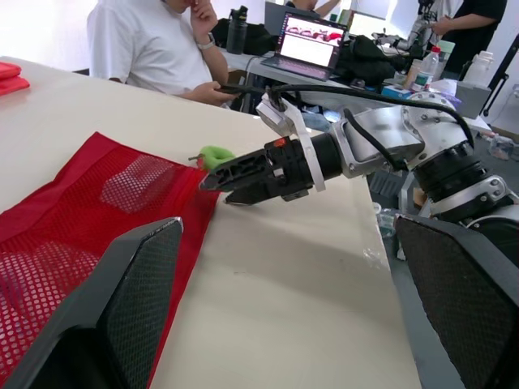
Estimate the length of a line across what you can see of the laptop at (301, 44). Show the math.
Actual span: about 30.2 cm
Edges: (278, 38), (339, 54)
Span in pixels = sqrt((339 - 278)^2 + (54 - 38)^2) = 63 px
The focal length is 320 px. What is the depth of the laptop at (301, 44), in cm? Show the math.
Distance = focal length * actual span / span in pixels = 320 * 30.2 / 63 = 153.4 cm
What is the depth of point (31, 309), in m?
0.21
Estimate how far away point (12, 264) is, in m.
0.23
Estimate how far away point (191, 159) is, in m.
0.44
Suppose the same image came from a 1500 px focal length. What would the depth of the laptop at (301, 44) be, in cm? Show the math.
Distance = focal length * actual span / span in pixels = 1500 * 30.2 / 63 = 719.0 cm
